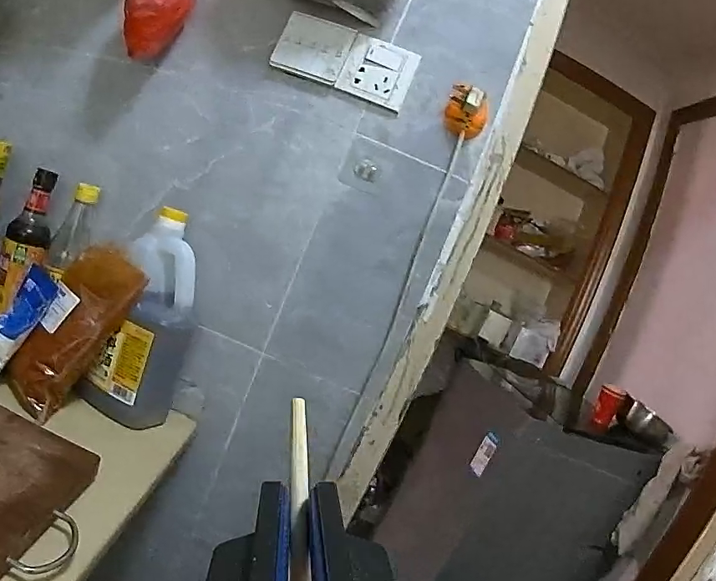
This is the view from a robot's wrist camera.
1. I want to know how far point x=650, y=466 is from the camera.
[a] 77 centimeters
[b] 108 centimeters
[b] 108 centimeters
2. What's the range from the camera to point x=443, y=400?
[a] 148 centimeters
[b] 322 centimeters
[a] 148 centimeters
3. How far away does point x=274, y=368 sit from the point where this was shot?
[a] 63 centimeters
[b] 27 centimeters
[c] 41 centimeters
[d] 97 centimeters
[a] 63 centimeters
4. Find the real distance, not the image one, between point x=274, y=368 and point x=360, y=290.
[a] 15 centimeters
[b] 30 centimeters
[a] 15 centimeters
